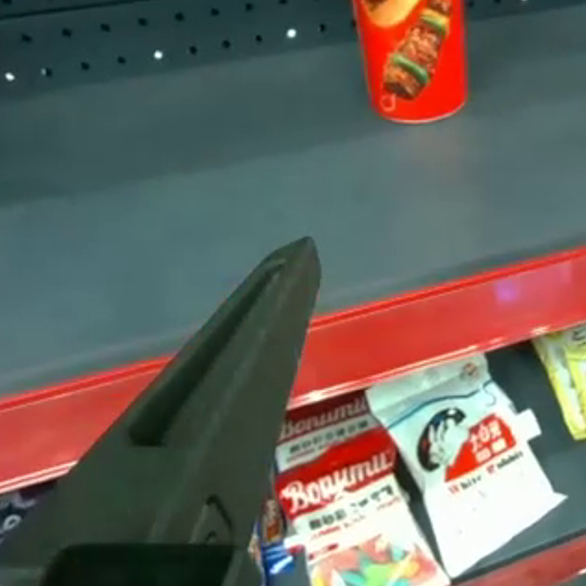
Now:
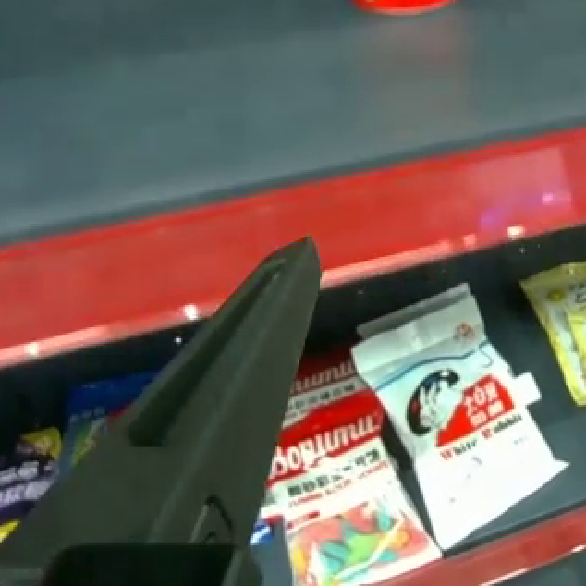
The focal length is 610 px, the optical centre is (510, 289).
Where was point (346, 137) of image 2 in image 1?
[374, 260]
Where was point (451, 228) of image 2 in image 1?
[463, 335]
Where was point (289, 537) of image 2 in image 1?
[310, 566]
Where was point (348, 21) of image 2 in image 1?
[369, 128]
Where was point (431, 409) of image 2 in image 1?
[440, 446]
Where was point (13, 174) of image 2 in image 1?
[100, 296]
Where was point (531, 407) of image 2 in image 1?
[532, 442]
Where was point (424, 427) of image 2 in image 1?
[433, 464]
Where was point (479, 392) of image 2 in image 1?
[484, 430]
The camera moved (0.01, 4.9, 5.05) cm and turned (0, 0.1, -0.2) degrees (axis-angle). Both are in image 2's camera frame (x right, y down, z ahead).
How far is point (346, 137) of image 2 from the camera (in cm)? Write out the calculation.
In image 1: (374, 260)
Lens distortion: small
Without the rotation = (374, 260) rotated by (0, -0.1, 0.2) degrees = (373, 260)
Disparity in y = 260 - 137 = 123 px
Pixels from centre = 260 - 289 = -29 px
Depth = (focal length * move down - pixels from centre * move ahead) / disparity = (610 * 4.9 - (-29) * 5.05) / 123 = (2989 - (-146.45)) / 123 = 3135.45 / 123 = 25.5 cm
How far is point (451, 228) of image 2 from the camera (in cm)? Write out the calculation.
In image 1: (463, 335)
Lens distortion: small
Without the rotation = (463, 335) rotated by (0, -0.1, 0.2) degrees = (462, 335)
Disparity in y = 335 - 228 = 107 px
Pixels from centre = 335 - 289 = 46 px
Depth = (focal length * move down - pixels from centre * move ahead) / disparity = (610 * 4.9 - 46 * 5.05) / 107 = (2989 - 232.3) / 107 = 2756.7 / 107 = 25.8 cm
